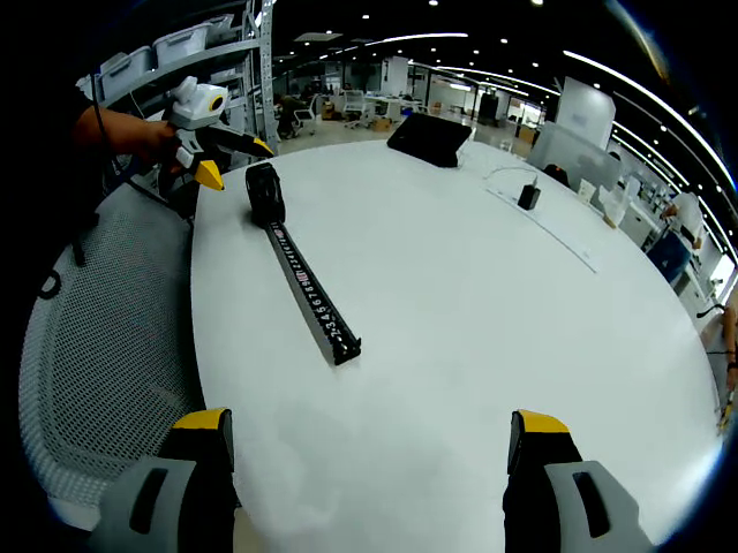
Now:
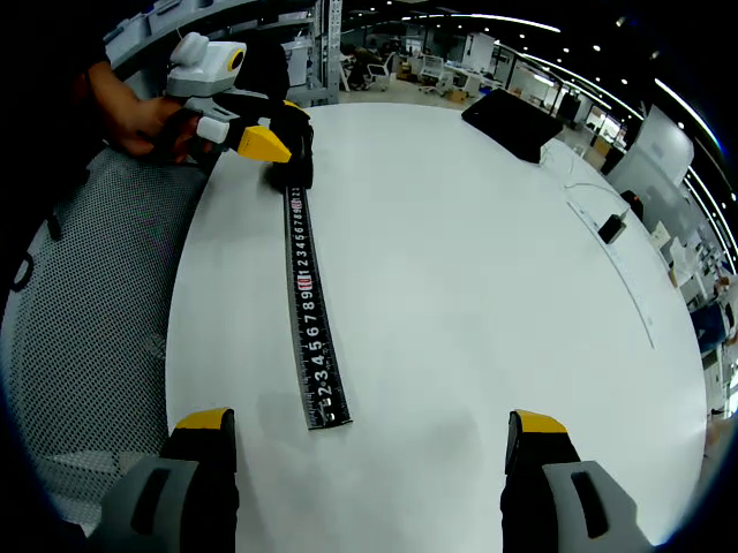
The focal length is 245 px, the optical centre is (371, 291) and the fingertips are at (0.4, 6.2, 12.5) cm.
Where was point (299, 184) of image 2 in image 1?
[275, 219]
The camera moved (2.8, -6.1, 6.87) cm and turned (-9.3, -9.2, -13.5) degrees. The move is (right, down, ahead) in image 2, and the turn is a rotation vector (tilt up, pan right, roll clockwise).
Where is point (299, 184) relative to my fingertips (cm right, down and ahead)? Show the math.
In image 1: (275, 219)
Lens distortion: small
With the camera's turn undone = (275, 219) rotated by (9.3, 9.2, 13.5) degrees = (337, 161)
Disparity in x = 337 - 299 = 38 px
Pixels from centre = 337 - 371 = -34 px
Depth = (focal length * move right - pixels from centre * move ahead) / disparity = (245 * 2.8 - (-34) * 6.87) / 38 = (686 - (-233.58)) / 38 = 919.58 / 38 = 24.2 cm
Right of the camera ~ -7.9 cm
Down from the camera ~ -11.8 cm
From the fingertips = (right, down, depth) - fingertips = (-7.9, -11.8, 24.2) - (0.4, 6.2, 12.5) = (-8.3, -18.0, 11.7) cm
Between the fingers? no
